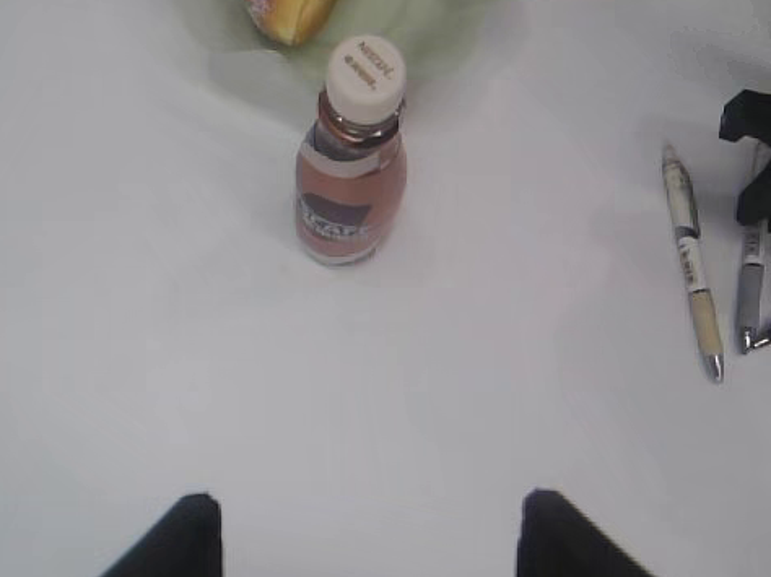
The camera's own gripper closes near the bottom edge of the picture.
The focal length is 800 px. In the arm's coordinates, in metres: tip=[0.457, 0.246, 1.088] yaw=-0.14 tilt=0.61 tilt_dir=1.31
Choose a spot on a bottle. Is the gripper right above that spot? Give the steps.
Bottle: at (352, 155)
Going straight down, the gripper lands at: (309, 538)
Gap right in the picture ≈ 0.012 m
Gap up in the picture ≈ 0.165 m
Picture right, in the arm's axes = (cos(yaw), sin(yaw)) = (cos(-0.14), sin(-0.14)) = (0.990, -0.140)
Picture up, in the arm's axes = (-sin(yaw), cos(yaw)) = (0.140, 0.990)
Move = gap right * picture right + gap up * picture up = 0.012 * (0.990, -0.140) + 0.165 * (0.140, 0.990) = (0.035, 0.162) m
New position = tip + move = (0.457, 0.246) + (0.035, 0.162) = (0.492, 0.408) m
Length of the move = sqrt(0.035^2 + 0.162^2) = 0.166 m
Lined up (within 0.02 m)? 0.166 >= 0.02, so no
